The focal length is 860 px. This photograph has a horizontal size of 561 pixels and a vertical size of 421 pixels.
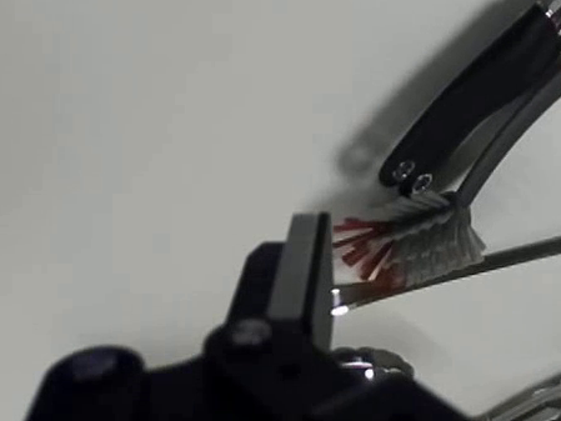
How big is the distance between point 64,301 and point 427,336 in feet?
0.723

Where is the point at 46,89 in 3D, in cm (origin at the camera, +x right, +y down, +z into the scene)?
(-12.6, -6.7, 48.7)

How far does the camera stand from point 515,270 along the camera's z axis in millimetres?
527

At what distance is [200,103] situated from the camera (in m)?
0.489

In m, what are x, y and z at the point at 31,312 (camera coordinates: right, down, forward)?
(-0.143, 0.059, 0.533)

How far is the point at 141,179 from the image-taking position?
505 mm

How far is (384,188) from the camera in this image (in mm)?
507

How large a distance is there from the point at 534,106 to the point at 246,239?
7.34 inches

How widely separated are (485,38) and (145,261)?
238mm

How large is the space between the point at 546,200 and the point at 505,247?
0.039m

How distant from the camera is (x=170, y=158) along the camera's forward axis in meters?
0.501

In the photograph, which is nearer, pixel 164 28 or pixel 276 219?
pixel 164 28

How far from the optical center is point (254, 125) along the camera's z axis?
494mm

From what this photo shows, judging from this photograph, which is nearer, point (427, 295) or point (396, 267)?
point (396, 267)

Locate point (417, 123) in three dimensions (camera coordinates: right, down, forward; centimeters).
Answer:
(7.5, -4.7, 45.7)

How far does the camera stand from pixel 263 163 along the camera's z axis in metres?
0.502

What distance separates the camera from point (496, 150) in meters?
0.479

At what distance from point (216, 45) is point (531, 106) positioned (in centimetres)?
18.2

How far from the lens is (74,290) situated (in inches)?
20.81

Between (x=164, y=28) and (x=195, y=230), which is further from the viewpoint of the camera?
(x=195, y=230)

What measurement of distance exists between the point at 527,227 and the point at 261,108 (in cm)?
17.9
